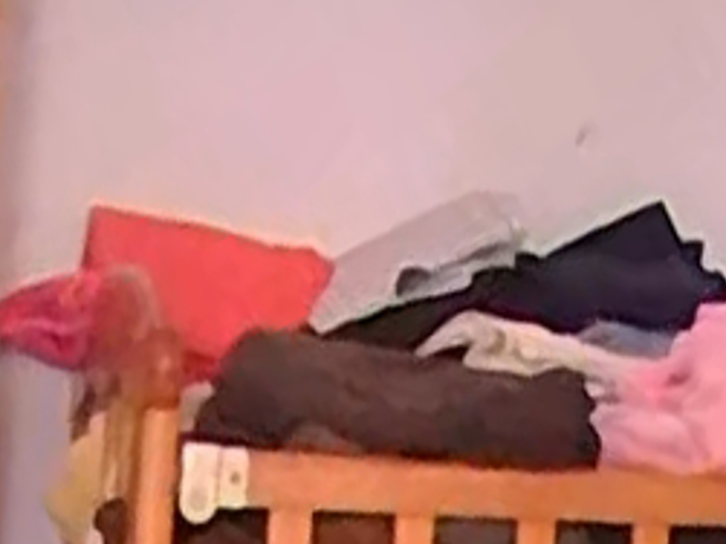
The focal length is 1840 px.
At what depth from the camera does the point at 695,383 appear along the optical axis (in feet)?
4.605

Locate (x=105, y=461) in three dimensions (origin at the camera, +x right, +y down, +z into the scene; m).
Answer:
(-0.225, 0.167, 1.627)

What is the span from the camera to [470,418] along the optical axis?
1407 millimetres

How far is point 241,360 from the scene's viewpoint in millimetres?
1436

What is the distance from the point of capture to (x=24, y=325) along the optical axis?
1.794m

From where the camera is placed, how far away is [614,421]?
4.513ft

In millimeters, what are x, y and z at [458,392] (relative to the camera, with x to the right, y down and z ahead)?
(75, 94, 1441)

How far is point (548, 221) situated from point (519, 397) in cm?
56.1

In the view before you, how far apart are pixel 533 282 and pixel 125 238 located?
40.7 centimetres

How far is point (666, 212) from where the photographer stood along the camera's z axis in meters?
2.020

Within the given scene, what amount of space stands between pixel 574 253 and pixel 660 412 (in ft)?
1.762

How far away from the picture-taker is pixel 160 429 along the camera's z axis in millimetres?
1283

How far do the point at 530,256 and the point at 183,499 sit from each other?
0.702 m

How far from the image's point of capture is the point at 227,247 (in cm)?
185.2

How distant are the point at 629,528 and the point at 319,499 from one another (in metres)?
0.236

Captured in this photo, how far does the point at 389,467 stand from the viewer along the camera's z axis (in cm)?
127.7

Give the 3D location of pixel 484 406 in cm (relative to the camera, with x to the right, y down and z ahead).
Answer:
(9.5, 10.5, 142.4)
